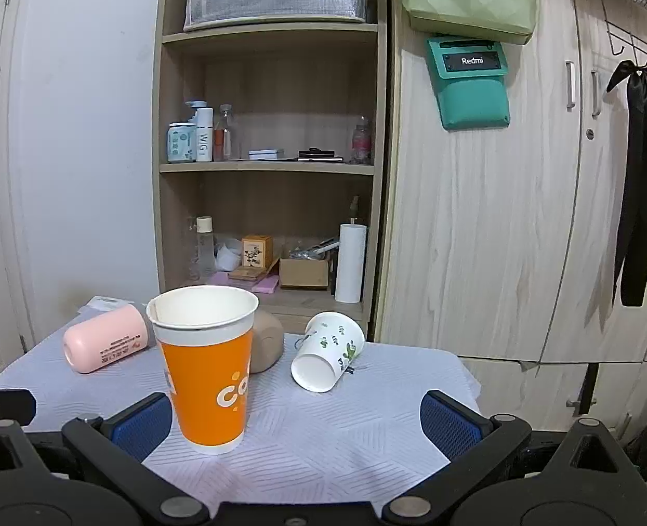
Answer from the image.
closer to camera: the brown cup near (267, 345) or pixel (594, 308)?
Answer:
brown cup near (267, 345)
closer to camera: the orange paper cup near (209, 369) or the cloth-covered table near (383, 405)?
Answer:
orange paper cup
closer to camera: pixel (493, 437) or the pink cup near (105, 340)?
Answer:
pixel (493, 437)
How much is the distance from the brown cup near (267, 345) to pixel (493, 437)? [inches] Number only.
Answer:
14.6
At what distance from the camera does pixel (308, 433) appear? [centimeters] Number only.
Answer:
34.2
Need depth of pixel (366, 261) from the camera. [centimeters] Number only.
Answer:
83.7
